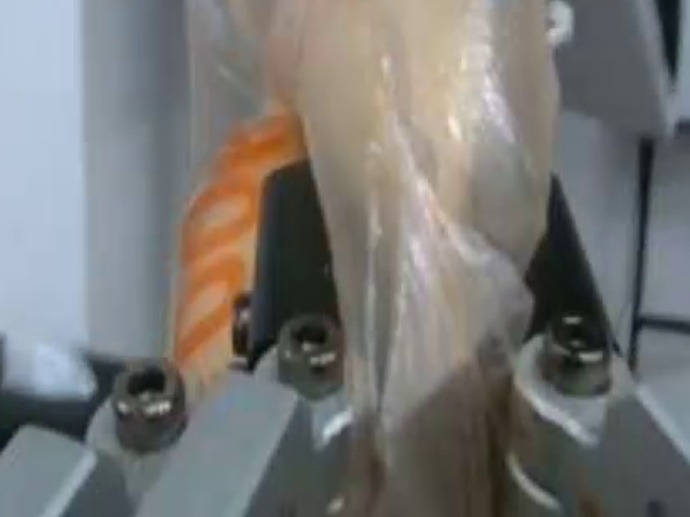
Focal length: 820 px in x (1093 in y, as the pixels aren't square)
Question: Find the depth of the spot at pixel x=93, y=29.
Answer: 76.4 centimeters

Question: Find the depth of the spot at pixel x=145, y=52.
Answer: 85.6 centimeters

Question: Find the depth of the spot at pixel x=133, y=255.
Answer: 88.7 centimeters

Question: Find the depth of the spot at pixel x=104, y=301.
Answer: 84.5 centimeters

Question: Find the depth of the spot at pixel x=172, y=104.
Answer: 92.0 centimeters

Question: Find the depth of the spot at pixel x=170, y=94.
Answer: 91.7 centimeters

